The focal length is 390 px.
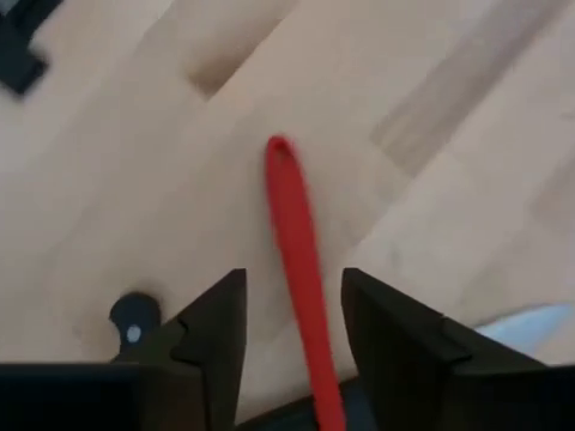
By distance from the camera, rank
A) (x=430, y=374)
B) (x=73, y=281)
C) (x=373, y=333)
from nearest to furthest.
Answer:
(x=430, y=374), (x=373, y=333), (x=73, y=281)

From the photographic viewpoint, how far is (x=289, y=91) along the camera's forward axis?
17.8cm

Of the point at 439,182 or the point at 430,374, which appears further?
the point at 439,182

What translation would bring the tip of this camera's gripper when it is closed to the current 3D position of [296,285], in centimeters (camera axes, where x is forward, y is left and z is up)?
(4.6, -0.2, -0.9)

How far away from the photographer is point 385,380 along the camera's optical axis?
8.0 cm

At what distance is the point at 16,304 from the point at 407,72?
20.8 centimetres

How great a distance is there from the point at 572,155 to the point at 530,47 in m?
0.051

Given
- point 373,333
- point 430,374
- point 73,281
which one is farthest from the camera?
point 73,281

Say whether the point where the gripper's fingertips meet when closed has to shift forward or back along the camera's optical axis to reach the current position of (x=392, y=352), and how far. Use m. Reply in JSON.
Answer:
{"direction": "back", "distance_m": 0.033}

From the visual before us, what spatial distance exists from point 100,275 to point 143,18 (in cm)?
12.4

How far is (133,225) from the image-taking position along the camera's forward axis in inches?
6.71

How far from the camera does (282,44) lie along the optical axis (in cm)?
18.1

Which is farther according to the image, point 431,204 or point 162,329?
point 431,204

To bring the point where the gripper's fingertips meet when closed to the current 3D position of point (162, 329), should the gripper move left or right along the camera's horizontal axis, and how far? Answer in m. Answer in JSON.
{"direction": "left", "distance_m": 0.024}

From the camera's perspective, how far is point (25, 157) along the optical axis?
0.568 feet

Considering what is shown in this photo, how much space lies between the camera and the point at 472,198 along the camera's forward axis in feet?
0.570

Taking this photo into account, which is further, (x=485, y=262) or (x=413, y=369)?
(x=485, y=262)

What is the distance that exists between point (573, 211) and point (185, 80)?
0.180m

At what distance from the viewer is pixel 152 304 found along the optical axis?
162 mm

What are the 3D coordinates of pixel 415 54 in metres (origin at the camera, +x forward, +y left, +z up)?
(0.181, -0.057, 0.073)

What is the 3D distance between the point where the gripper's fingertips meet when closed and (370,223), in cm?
7.3

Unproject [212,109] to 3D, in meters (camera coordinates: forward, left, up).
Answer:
(0.177, 0.035, 0.049)

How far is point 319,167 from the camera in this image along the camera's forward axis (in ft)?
0.573

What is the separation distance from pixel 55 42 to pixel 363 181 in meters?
0.162

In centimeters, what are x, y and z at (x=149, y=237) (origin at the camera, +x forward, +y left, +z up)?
(17.0, 6.3, -1.0)

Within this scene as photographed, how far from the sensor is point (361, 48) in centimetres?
18.1

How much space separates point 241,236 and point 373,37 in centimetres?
10.9
